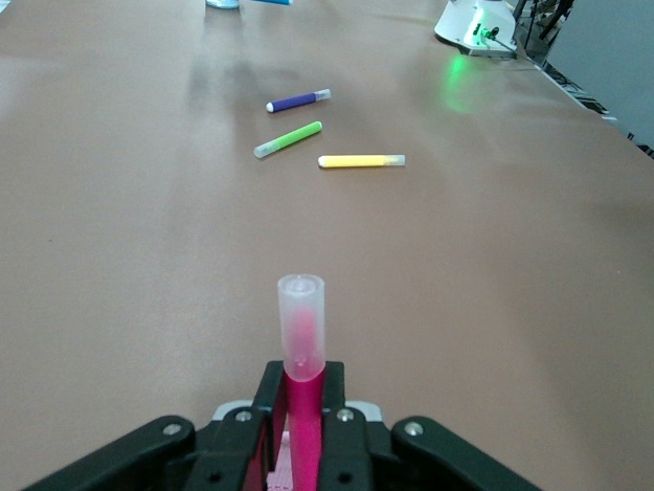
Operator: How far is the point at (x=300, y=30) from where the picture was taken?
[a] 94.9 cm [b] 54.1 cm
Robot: a
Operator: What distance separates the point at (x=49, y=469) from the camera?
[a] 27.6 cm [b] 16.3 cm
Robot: a
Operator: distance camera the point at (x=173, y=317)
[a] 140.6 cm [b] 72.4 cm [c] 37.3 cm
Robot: c
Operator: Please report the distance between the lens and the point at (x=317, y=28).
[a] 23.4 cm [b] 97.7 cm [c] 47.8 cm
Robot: b
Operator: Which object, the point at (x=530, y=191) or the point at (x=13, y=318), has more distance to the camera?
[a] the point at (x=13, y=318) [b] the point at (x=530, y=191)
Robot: b
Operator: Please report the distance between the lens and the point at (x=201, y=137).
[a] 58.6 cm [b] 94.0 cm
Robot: a
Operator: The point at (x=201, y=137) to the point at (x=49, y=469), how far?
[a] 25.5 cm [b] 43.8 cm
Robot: b
